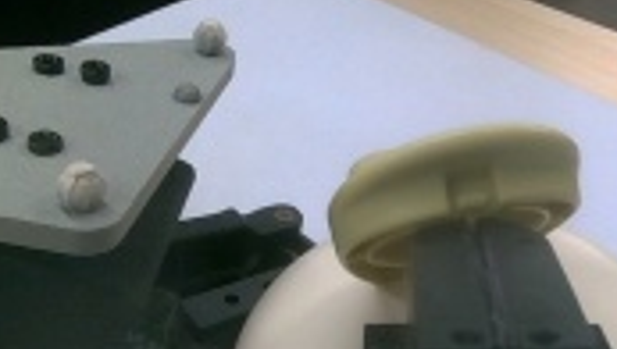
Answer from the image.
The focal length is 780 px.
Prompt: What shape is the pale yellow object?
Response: It is round, like a thick disc with a rim.

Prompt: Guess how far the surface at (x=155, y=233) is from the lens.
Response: It's about 11.8 centimeters away.

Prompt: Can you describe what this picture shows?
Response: A dark gripper is at a round pale yellow object above a smooth cream-coloured rounded item, with a grey plate carrying small whitish balls and black fasteners at the left.

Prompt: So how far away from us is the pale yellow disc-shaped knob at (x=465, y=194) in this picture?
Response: That's 10.3 centimeters.

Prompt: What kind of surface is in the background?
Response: A pale bluish-white flat surface with a wooden edge

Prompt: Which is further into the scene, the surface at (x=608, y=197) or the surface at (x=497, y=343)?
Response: The surface at (x=608, y=197) is farther.

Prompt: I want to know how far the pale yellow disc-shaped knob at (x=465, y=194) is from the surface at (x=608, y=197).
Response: About 24.3 centimeters apart.

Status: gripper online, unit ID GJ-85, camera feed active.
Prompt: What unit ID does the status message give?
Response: The unit ID is GJ-85.

